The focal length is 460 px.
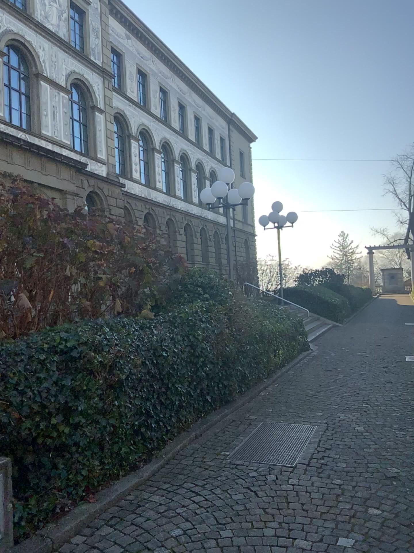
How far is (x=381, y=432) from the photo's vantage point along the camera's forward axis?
193 inches

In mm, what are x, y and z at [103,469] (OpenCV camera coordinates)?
(-830, 1601, 3723)

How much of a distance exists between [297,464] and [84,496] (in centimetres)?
188

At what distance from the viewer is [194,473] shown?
160 inches

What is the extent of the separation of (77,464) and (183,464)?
1099 millimetres

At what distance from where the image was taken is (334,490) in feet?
12.0

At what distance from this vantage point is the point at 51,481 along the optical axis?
11.0ft

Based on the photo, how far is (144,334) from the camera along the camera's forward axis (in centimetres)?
478

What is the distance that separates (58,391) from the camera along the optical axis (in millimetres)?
3494

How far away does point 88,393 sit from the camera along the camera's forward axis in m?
3.71

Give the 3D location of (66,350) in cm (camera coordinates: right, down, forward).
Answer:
(-114, 65, 376)

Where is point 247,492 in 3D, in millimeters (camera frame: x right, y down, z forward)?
(334, 1765, 3666)

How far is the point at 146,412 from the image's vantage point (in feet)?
15.1

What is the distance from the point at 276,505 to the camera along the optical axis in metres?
3.44
